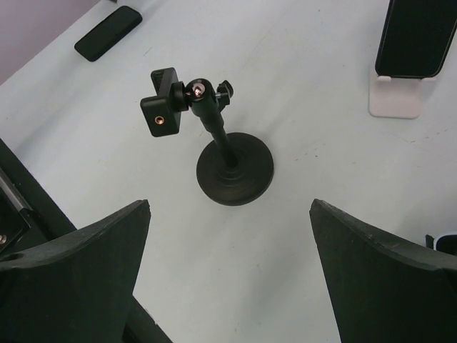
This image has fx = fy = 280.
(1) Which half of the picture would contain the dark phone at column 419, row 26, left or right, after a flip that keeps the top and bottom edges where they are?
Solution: left
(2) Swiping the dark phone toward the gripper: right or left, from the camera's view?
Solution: left
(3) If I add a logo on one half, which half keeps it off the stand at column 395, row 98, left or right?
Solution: left
